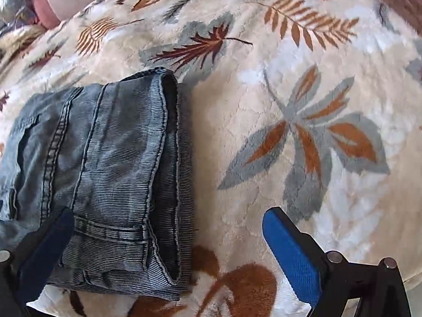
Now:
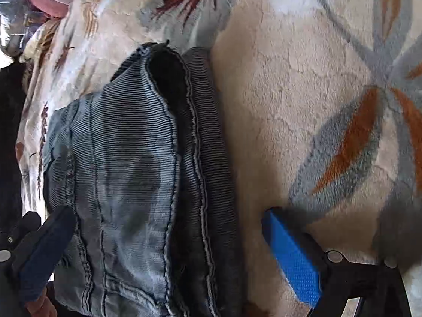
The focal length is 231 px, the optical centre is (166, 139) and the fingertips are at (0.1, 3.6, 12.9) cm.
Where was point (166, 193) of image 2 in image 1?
[151, 152]
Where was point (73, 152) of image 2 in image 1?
[67, 118]
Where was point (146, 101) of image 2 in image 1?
[151, 97]
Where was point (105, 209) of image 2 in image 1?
[90, 161]
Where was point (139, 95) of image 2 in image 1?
[147, 93]
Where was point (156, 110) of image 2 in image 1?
[157, 104]
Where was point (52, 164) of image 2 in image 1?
[38, 125]
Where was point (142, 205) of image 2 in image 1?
[129, 160]
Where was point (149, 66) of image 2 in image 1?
[161, 79]
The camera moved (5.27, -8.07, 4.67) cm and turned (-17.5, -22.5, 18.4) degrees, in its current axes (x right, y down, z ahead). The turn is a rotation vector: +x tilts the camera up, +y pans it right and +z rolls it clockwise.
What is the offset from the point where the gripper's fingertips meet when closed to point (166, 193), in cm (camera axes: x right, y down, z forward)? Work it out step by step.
Same point in image 1: (151, 152)
Lens distortion: small
With the camera's turn undone = (151, 152) rotated by (17.5, 22.5, -18.4) degrees = (238, 68)
Disparity in y = 68 - 193 = -125 px
Pixels from centre = 68 - 139 = -71 px
Depth = (focal length · move down - pixels from centre · move ahead) / disparity = (231 · (-8.07) - (-71) · 4.67) / (-125) = (-1864.17 - (-331.57)) / (-125) = -1532.6 / (-125) = 12.3 cm
Right of the camera = (x - centre x) · depth / focal length = (166 - 166) · 12.3 / 231 = 0.0 cm
Down from the camera = (y - centre y) · depth / focal length = (193 - 139) · 12.3 / 231 = 2.9 cm
From the fingertips = (right, down, depth) - fingertips = (0.0, 2.9, 12.3) - (0.1, 3.6, 12.9) = (-0.1, -0.7, -0.6) cm
If I closed now, would that point be between the fingertips? yes
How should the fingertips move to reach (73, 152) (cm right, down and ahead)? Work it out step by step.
Same point in image 1: (67, 118)
Lens distortion: small
With the camera's turn undone = (67, 118) rotated by (17.5, 22.5, -18.4) degrees = (147, 66)
Disparity in y = 66 - 152 = -86 px
Pixels from centre = 66 - 139 = -73 px
Depth = (focal length · move down - pixels from centre · move ahead) / disparity = (231 · (-8.07) - (-73) · 4.67) / (-86) = (-1864.17 - (-340.91)) / (-86) = -1523.26 / (-86) = 17.7 cm
Right of the camera ≈ -7.6 cm
Down from the camera ≈ 1.0 cm
From the fingertips = (right, down, depth) - fingertips = (-7.6, 1.0, 17.7) - (0.1, 3.6, 12.9) = (-7.7, -2.6, 4.8) cm
If I closed now, would that point be between the fingertips? no
